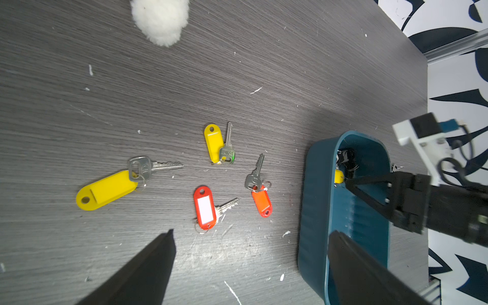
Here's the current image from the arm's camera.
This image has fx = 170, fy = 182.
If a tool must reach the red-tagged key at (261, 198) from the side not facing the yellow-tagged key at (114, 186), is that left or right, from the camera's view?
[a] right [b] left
a

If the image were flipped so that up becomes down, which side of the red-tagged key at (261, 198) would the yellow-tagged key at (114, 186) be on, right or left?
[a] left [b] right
a

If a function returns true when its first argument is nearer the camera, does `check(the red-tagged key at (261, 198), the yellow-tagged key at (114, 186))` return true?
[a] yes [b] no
b

